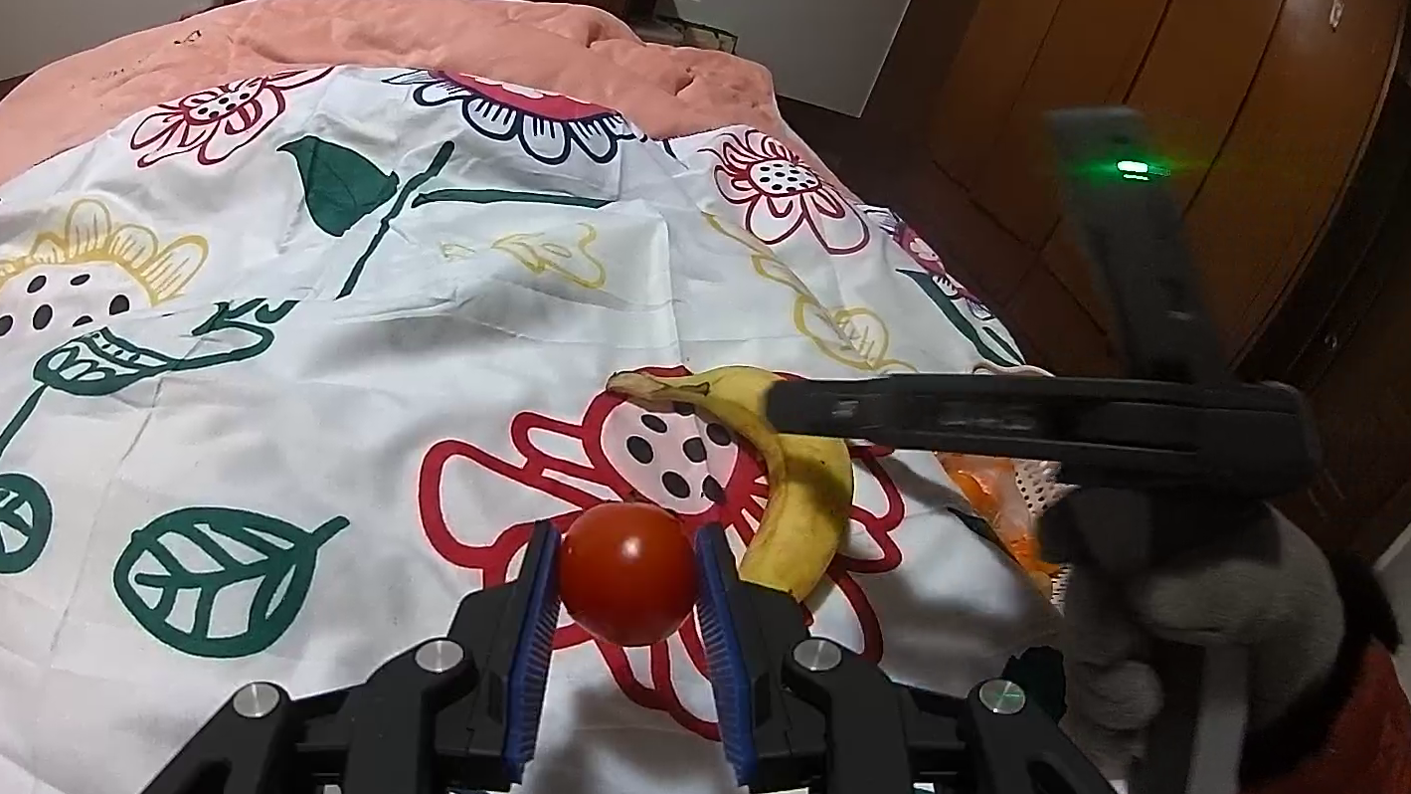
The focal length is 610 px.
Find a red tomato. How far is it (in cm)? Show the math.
Position in the image: (626, 578)
Edges: (625, 502), (629, 647)
Apparent size = √((629 − 625)² + (647 − 502)²) = 145 px
True size ≈ 2.8 cm
Depth = focal length × true size / apparent size = 610 × 2.8 / 145 = 11.8 cm
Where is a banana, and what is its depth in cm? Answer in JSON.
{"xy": [803, 502], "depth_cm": 20.0}
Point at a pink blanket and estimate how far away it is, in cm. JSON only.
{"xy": [430, 34], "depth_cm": 75.9}
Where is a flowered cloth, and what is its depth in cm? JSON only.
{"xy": [281, 354], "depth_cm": 20.6}
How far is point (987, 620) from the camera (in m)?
0.186
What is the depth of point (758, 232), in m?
0.543
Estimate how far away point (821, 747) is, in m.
0.062
